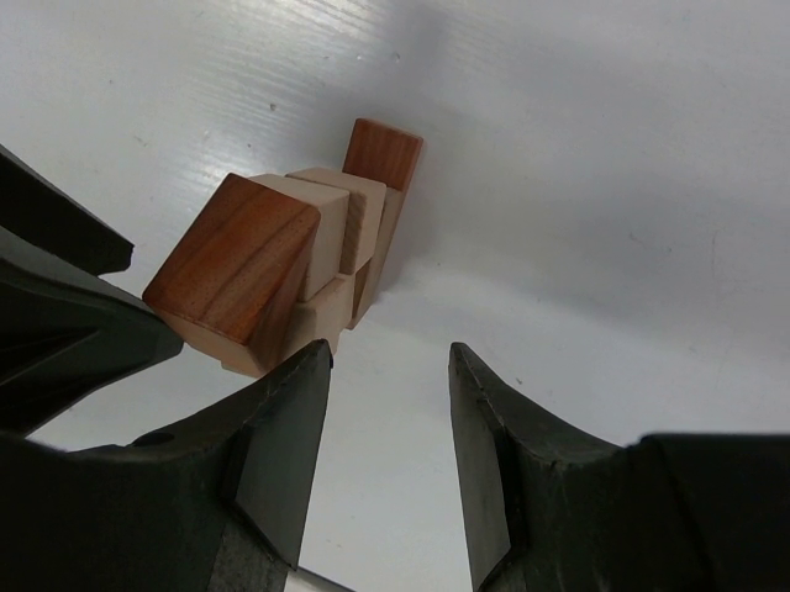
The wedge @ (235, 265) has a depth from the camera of 124mm.
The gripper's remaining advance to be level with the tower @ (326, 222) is 25mm.
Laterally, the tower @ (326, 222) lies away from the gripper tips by 18mm to the left.
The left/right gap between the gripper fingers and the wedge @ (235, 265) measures 38mm to the left.
